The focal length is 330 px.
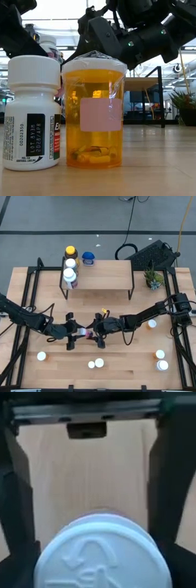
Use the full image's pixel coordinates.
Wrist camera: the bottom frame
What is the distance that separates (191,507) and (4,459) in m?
0.174

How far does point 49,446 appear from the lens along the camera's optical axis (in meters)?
0.302

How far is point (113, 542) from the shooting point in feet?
0.285

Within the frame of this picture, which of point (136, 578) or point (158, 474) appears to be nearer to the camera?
point (136, 578)

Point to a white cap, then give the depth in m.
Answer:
[101, 583], 0.086 m

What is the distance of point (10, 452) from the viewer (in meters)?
0.140

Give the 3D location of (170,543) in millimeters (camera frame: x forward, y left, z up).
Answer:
(104, -22, -17)

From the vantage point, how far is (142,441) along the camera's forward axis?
0.311 metres

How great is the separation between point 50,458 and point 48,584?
216 mm

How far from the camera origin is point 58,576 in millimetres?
86

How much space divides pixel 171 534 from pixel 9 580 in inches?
3.34

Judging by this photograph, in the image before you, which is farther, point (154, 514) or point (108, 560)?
point (154, 514)

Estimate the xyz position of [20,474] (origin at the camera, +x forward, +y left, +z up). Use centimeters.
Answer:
(14.9, 3.6, 0.7)

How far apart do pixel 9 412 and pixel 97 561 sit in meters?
0.092

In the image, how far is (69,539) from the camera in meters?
0.087

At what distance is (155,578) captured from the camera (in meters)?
0.086

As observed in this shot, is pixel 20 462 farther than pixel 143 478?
No

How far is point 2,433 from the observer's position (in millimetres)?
133
